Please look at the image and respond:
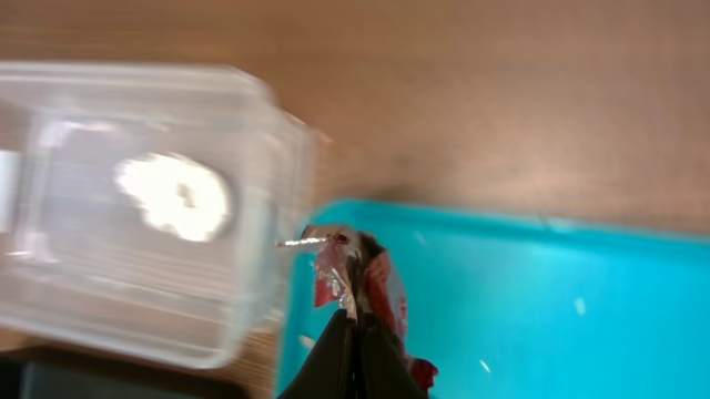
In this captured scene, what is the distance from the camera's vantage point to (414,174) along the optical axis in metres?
0.302

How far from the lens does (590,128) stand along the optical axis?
0.276 metres

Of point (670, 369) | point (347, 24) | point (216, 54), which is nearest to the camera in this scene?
point (670, 369)

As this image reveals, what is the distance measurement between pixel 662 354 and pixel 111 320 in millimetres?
473

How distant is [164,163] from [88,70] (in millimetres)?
81

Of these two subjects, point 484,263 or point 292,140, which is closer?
point 484,263

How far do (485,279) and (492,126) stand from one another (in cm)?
12.3

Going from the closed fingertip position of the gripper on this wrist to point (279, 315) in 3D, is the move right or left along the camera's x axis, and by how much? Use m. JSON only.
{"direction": "left", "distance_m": 0.066}

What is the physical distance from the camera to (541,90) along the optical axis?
28.5 cm

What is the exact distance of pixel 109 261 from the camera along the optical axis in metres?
0.359

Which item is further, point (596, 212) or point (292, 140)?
point (292, 140)

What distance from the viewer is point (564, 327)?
268 millimetres

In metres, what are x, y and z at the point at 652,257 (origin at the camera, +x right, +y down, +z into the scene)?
(0.215, 0.041, 0.258)

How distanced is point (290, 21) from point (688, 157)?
1.124ft

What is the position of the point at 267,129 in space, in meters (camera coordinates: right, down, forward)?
(-0.080, -0.065, 0.326)

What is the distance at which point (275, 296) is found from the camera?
0.316 metres

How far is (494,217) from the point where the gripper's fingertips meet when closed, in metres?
0.214

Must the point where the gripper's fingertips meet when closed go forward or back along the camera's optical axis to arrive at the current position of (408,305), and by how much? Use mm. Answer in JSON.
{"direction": "forward", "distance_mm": 197}

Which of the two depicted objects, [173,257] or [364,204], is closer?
[364,204]

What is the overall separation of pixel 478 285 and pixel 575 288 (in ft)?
0.228

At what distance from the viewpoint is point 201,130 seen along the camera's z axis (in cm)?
34.2

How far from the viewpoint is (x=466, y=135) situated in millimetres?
295

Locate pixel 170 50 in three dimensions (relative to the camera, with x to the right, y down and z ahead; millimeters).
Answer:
(-189, -153, 363)

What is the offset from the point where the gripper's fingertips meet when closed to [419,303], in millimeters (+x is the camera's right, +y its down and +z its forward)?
(52, 49, 195)

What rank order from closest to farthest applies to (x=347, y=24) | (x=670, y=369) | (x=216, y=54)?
1. (x=670, y=369)
2. (x=347, y=24)
3. (x=216, y=54)

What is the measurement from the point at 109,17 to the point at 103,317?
1.037 feet

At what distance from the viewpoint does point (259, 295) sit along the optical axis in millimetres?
321
